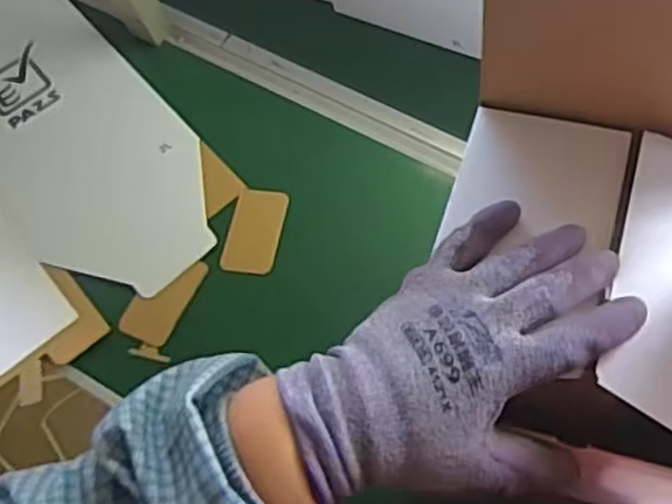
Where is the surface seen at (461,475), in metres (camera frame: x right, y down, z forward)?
(0.059, 0.099, 0.348)

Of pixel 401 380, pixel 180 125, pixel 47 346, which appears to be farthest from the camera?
pixel 180 125

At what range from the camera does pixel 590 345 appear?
1.136 feet

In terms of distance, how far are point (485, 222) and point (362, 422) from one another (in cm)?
12.4

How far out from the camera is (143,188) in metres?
0.782

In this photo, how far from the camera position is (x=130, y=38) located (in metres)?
0.862

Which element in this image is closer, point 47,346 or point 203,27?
point 47,346

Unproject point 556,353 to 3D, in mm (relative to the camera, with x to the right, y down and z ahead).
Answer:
(104, 47, 345)

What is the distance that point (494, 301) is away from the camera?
35.8 cm

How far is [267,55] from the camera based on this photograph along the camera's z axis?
0.831 metres

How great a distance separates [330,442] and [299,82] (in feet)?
1.787

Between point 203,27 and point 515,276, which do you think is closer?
point 515,276

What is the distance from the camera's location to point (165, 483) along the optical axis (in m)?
0.329

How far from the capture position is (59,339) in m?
0.736

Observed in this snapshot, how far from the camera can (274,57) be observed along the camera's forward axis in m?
0.829

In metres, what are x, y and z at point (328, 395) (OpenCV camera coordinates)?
(-0.001, 0.061, 0.344)

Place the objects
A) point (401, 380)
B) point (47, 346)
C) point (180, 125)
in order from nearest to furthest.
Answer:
point (401, 380) < point (47, 346) < point (180, 125)

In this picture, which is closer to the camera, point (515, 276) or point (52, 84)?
point (515, 276)

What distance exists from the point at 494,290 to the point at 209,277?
0.425 m

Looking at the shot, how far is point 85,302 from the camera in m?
0.748

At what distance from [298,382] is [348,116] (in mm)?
479

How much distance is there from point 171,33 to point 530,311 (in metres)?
0.628

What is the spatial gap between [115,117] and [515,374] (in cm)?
60.7
